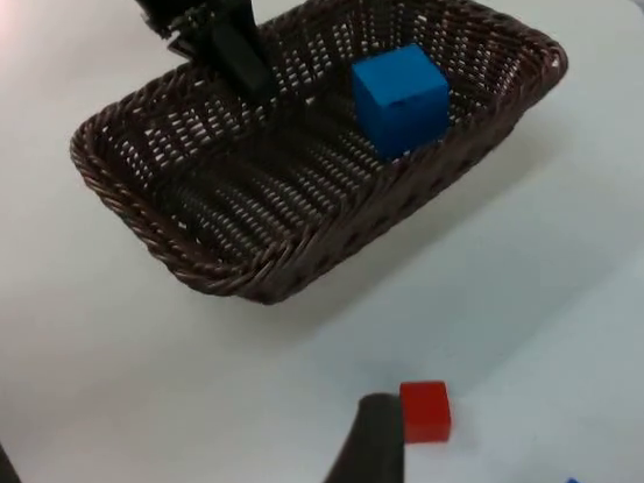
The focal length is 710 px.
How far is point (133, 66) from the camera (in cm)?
67.7
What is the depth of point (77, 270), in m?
0.529
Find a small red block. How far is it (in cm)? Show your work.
Location: (425, 410)
Edge pixels: (424, 382), (427, 442)
Apparent span = sqrt((427 - 424)^2 + (442 - 382)^2) = 60 px
True span: about 3.8 cm
Depth = focal length * true span / apparent span = 710 * 3.8 / 60 = 45.0 cm
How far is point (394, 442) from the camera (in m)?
0.097
